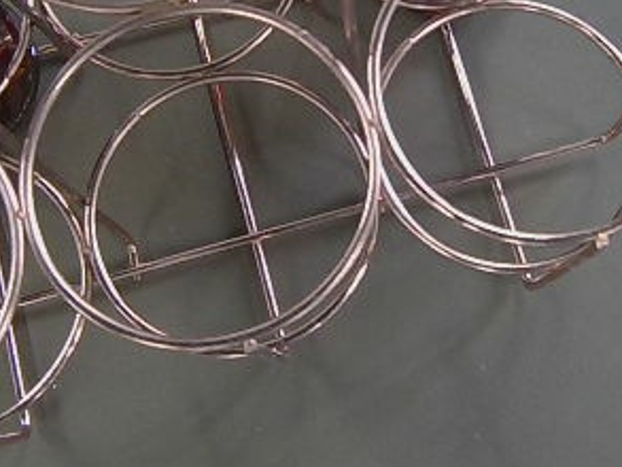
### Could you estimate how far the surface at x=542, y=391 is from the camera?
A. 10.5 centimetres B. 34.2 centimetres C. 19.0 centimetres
B

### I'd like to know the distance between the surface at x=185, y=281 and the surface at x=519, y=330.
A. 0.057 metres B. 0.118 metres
B

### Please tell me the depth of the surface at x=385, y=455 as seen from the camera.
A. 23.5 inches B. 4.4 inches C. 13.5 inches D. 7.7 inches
C

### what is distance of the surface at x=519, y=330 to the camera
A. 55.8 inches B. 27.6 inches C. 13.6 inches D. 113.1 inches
C

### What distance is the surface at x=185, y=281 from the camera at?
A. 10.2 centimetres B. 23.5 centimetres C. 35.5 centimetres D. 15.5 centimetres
C

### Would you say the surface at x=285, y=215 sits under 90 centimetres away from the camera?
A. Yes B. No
A

